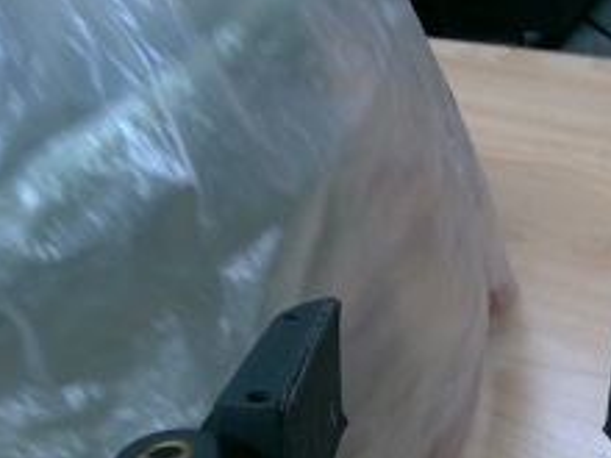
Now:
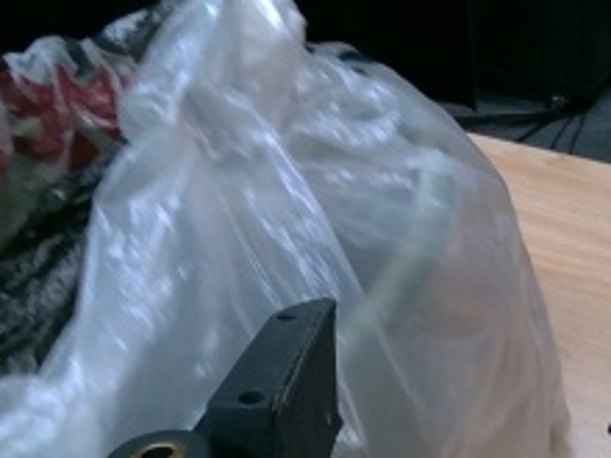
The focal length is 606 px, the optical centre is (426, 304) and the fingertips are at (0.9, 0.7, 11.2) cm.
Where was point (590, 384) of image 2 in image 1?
[543, 263]
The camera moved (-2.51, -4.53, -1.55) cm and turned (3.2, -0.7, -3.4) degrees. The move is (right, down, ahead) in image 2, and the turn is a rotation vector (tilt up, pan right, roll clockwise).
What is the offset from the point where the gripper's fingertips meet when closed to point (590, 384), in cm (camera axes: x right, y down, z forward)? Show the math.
In image 1: (543, 263)
Lens distortion: small
With the camera's turn undone = (543, 263) rotated by (-3.2, 0.7, 3.4) degrees = (552, 304)
Parallax in y = 304 - 384 = -80 px
Pixels from centre = 304 - 304 = 0 px
Depth = (focal length · move down - pixels from centre · move ahead) / parallax = (606 · (-4.53) - 0 · (-1.55)) / (-80) = (-2745.18 - 0) / (-80) = -2745.18 / (-80) = 34.3 cm
Right of the camera = (x - centre x) · depth / focal length = (590 - 426) · 34.3 / 606 = 9.3 cm
Down from the camera = (y - centre y) · depth / focal length = (384 - 304) · 34.3 / 606 = 4.5 cm
Offset = (right, down, depth) - fingertips = (9.3, 4.5, 34.3) - (0.9, 0.7, 11.2) = (8.4, 3.8, 23.1) cm
Between the fingers? no
